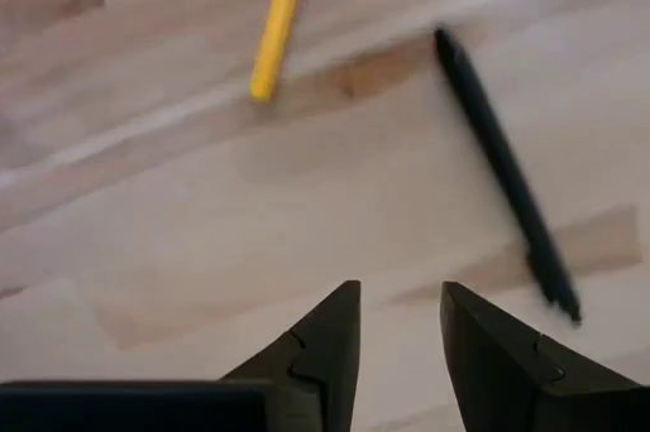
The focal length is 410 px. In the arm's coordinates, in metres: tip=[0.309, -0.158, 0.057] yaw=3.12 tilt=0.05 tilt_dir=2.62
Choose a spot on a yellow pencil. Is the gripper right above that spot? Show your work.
Yellow pencil: at (272, 51)
Where the gripper would land: (386, 217)
Offset right in the image: about -0.040 m
Offset up in the image: about 0.065 m
Image right, in the arm's axes = (cos(yaw), sin(yaw)) = (cos(3.12), sin(3.12)) = (-1.000, 0.022)
Image up, in the arm's axes = (-sin(yaw), cos(yaw)) = (-0.022, -1.000)
Move = offset right * image right + offset up * image up = -0.040 * (-1.000, 0.022) + 0.065 * (-0.022, -1.000) = (0.039, -0.066) m
New position = tip + move = (0.309, -0.158) + (0.039, -0.066) = (0.348, -0.224) m
Length of the move = sqrt(0.039^2 + (-0.066)^2) = 0.077 m
Lined up (within 0.02 m)? 0.077 >= 0.02, so no
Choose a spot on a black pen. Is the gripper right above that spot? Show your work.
Black pen: at (506, 171)
Where the gripper would land: (386, 217)
Offset right in the image: about 0.049 m
Offset up in the image: about 0.020 m
Image right, in the arm's axes = (cos(yaw), sin(yaw)) = (cos(3.12), sin(3.12)) = (-1.000, 0.022)
Image up, in the arm's axes = (-sin(yaw), cos(yaw)) = (-0.022, -1.000)
Move = offset right * image right + offset up * image up = 0.049 * (-1.000, 0.022) + 0.020 * (-0.022, -1.000) = (-0.049, -0.019) m
New position = tip + move = (0.309, -0.158) + (-0.049, -0.019) = (0.260, -0.177) m
Length of the move = sqrt((-0.049)^2 + (-0.019)^2) = 0.053 m
Lined up (within 0.02 m)? 0.053 >= 0.02, so no
